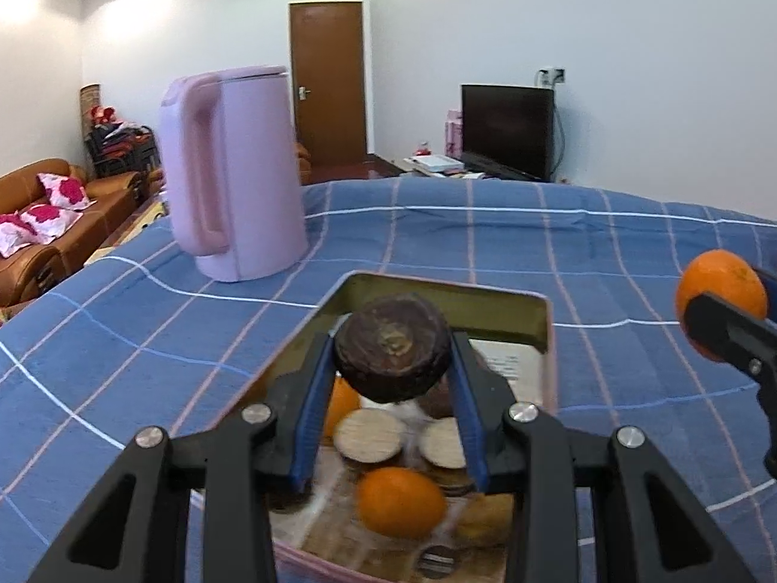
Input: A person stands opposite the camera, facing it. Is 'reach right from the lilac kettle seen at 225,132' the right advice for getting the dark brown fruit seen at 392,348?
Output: No
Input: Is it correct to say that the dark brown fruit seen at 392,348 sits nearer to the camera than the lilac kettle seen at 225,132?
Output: Yes
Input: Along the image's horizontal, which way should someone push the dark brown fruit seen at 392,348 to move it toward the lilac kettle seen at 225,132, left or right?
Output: Left
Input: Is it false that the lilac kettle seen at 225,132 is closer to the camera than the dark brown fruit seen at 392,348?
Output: Yes
